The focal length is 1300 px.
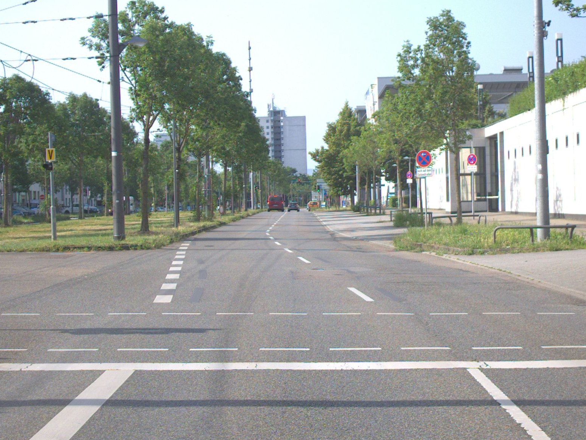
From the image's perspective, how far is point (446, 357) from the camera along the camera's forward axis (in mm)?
12488

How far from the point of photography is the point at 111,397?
1001 cm

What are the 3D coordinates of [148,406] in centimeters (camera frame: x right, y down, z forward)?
(-107, 137, 965)

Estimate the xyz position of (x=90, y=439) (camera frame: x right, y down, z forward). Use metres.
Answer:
(-1.29, 1.39, 8.33)

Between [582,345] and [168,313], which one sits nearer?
[582,345]

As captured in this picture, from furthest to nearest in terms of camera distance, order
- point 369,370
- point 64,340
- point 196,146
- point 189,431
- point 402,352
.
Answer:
point 196,146 > point 64,340 > point 402,352 > point 369,370 > point 189,431

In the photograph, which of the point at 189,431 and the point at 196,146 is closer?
the point at 189,431

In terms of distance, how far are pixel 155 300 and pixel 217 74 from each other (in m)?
30.0

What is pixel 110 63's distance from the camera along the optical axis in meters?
48.0

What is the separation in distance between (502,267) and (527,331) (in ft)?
46.3

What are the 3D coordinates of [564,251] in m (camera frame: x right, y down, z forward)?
(6.80, 0.78, 32.47)

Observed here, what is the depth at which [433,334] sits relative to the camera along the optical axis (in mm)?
14759

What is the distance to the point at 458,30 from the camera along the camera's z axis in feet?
162

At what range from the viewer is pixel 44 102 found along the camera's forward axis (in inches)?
2956

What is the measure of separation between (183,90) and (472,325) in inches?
1275

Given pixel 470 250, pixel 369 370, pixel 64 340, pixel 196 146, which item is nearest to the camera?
pixel 369 370

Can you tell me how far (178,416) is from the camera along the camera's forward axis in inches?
359

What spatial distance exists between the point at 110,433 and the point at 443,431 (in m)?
2.18

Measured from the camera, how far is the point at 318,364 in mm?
12108

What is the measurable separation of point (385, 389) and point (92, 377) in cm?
258

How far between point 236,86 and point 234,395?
50.2 m

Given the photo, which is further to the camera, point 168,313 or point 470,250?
point 470,250

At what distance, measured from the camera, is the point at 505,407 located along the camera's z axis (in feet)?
31.5
